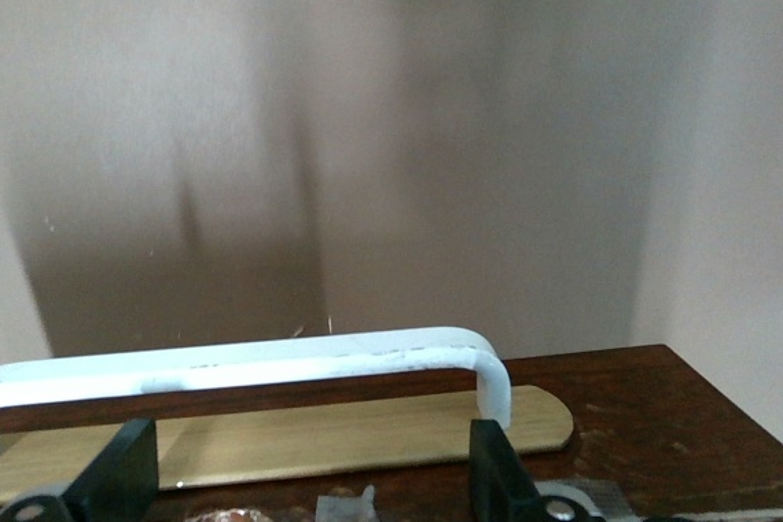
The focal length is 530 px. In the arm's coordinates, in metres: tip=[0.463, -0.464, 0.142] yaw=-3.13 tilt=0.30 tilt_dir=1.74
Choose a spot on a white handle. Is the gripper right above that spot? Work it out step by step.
White handle: at (221, 371)
Going straight down, the gripper lands at: (316, 243)
Error right in the picture: about -0.027 m
Error up in the picture: about 0.022 m, after correcting for the viewing angle (in raw pixels, the point is below the landing spot)
Picture right, in the arm's axes = (cos(yaw), sin(yaw)) = (cos(-3.13), sin(-3.13)) = (-1.000, -0.012)
Picture up, in the arm's axes = (-sin(yaw), cos(yaw)) = (0.012, -1.000)
Move = error right * picture right + error up * picture up = -0.027 * (-1.000, -0.012) + 0.022 * (0.012, -1.000) = (0.027, -0.022) m
New position = tip + move = (0.463, -0.464) + (0.027, -0.022) = (0.490, -0.486) m
Distance to move = sqrt(0.027^2 + (-0.022)^2) = 0.035 m
Lined up (within 0.02 m)? 0.035 >= 0.02, so no
